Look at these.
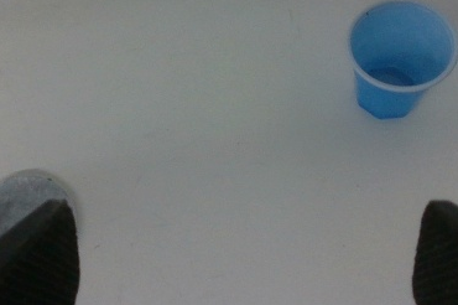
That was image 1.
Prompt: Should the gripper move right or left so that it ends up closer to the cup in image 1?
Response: Right

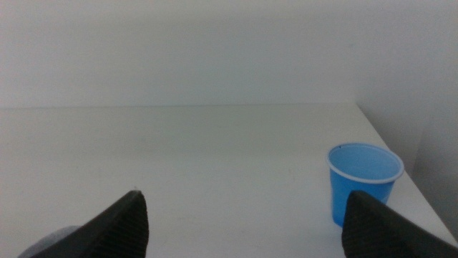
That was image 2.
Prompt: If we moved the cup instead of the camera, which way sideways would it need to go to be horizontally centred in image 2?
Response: Left

